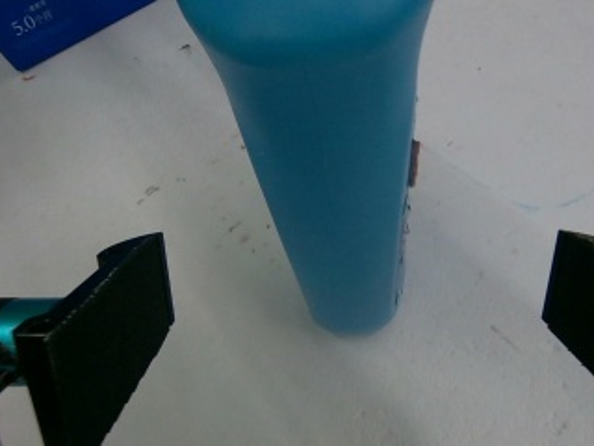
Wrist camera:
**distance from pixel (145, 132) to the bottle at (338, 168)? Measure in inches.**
Around 9.2 in.

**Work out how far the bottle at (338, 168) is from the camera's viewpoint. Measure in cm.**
8.8 cm, roughly.

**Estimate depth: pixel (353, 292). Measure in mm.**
143 mm from the camera.

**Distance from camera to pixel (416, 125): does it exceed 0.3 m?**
No

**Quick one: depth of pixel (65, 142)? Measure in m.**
That's 0.294 m.

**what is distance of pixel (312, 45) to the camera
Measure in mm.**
It's about 63 mm away.

